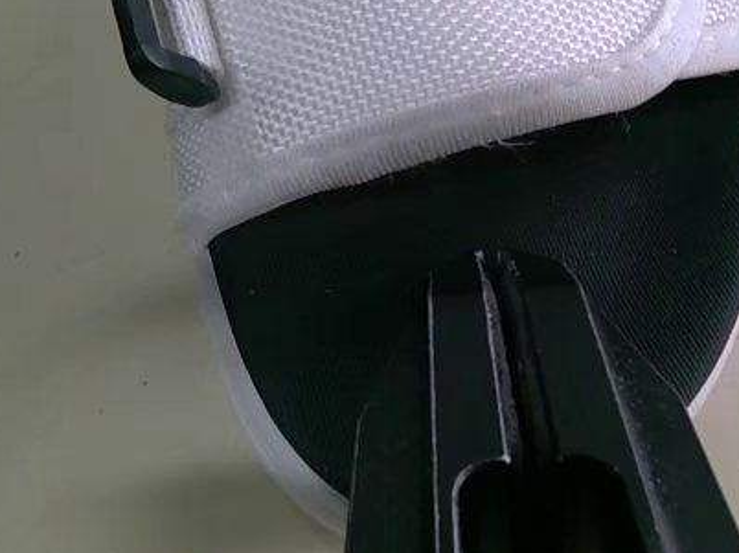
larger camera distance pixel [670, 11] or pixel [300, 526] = Pixel [300, 526]
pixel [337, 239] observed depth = 11 cm
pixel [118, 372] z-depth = 12 cm
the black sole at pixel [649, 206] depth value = 10 cm
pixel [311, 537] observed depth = 11 cm
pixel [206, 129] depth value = 9 cm
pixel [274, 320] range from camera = 11 cm
